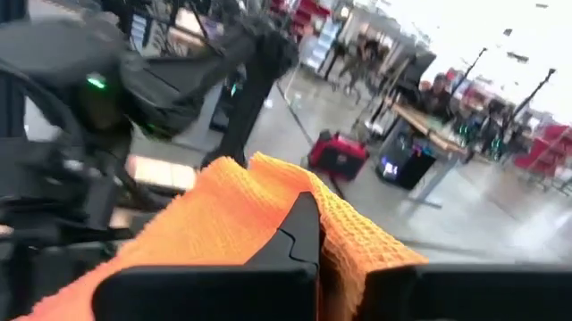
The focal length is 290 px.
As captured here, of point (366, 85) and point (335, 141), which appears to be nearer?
point (335, 141)

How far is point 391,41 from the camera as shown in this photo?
173.47 inches

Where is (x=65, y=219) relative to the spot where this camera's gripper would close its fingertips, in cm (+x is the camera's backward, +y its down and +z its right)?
(-8.0, 2.2, -15.6)

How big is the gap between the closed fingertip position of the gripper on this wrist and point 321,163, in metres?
2.690

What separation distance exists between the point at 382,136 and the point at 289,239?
14.549 feet

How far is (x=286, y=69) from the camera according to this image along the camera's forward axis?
18.38 inches

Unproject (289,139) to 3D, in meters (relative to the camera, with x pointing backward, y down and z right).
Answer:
(-3.166, -0.209, 0.046)

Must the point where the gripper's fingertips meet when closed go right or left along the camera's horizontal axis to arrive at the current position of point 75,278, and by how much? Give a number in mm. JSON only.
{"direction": "left", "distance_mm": 144}

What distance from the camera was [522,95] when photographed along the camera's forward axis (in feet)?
12.491

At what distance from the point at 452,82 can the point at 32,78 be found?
4630mm

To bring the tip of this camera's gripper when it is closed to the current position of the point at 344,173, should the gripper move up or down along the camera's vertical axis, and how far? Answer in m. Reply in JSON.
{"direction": "down", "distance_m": 0.131}

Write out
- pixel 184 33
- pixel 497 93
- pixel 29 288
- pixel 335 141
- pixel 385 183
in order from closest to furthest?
1. pixel 29 288
2. pixel 184 33
3. pixel 335 141
4. pixel 385 183
5. pixel 497 93

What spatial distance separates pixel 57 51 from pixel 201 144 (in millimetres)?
2305

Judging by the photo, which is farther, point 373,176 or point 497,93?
point 497,93

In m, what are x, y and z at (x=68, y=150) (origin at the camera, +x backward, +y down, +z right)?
(-0.189, -0.005, -0.144)

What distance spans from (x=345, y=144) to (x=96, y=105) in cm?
262.3

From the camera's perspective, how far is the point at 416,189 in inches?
139.02

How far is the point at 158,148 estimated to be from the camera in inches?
84.49

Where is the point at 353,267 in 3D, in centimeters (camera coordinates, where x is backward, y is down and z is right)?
(-6.1, 2.3, 1.5)

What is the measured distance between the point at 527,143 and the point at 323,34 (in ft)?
10.706

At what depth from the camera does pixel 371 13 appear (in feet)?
14.419

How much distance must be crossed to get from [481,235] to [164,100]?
3.859 m

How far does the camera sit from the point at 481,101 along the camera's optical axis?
12.695ft

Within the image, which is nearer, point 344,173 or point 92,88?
point 92,88

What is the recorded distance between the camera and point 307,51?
4253 mm

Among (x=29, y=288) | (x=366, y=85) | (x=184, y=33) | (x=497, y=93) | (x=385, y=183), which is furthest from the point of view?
(x=366, y=85)

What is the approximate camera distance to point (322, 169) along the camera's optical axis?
2.823 m
